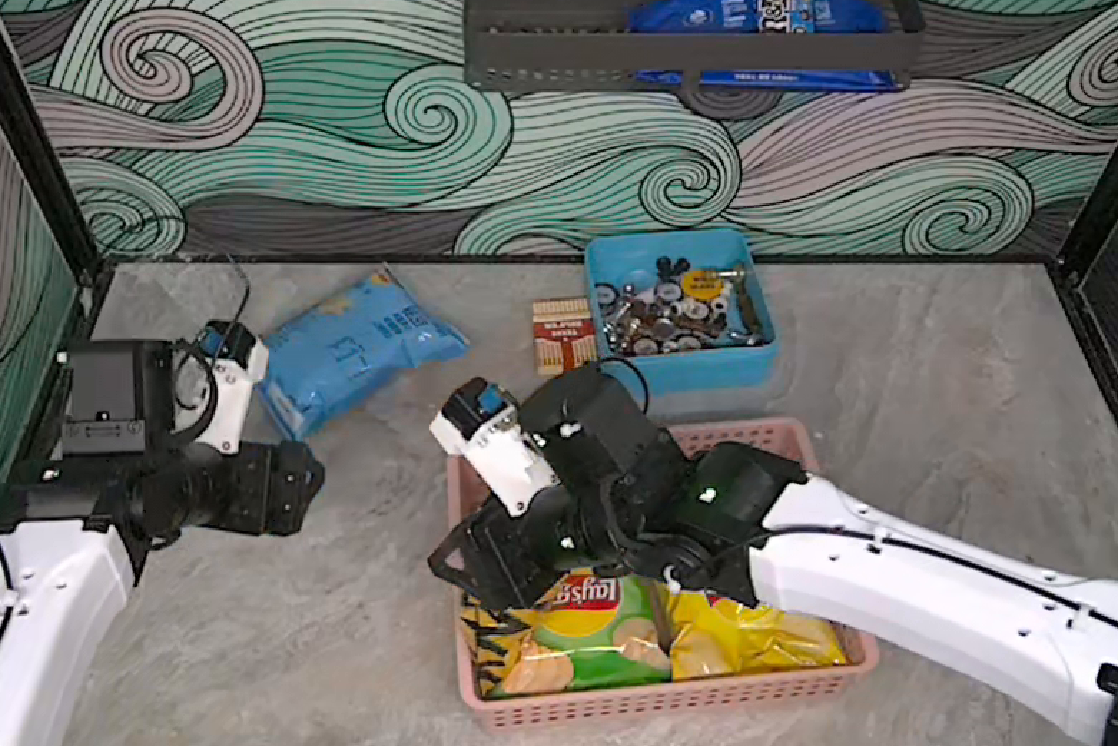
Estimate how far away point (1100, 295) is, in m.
1.25
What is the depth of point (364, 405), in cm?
110.1
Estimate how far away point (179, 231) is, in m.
1.25
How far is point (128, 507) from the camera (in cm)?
56.8
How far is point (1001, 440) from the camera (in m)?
1.08
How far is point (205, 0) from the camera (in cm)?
102.5
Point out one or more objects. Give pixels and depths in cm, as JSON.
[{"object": "assorted small parts in tray", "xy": [683, 311], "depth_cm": 117.4}, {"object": "black right frame post", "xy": [1115, 165], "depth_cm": 116.1}]
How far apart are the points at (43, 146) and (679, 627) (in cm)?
83.7
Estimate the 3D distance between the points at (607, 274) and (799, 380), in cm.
24.8
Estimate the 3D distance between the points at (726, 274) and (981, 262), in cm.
31.8
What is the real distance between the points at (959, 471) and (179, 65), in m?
0.90
